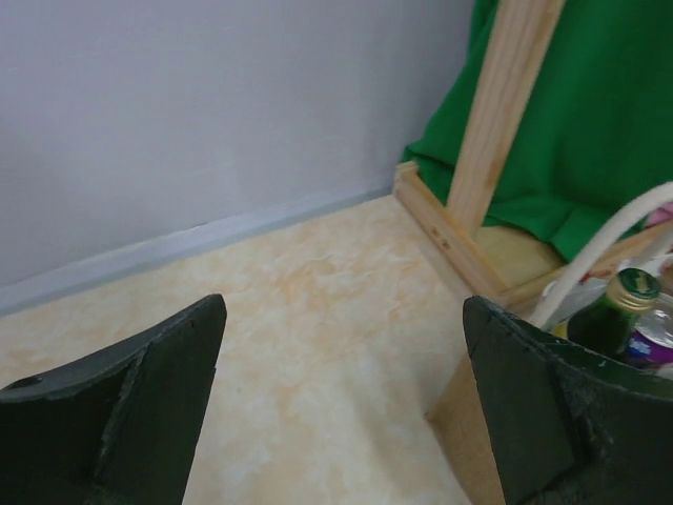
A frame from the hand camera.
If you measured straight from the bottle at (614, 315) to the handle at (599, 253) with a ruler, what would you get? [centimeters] 6.9 centimeters
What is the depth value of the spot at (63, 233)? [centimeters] 46.2 centimeters
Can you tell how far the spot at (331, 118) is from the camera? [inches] 19.8 inches
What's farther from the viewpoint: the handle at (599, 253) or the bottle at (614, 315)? The bottle
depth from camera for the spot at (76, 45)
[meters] 0.340 meters
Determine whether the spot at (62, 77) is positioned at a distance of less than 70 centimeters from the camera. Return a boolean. True
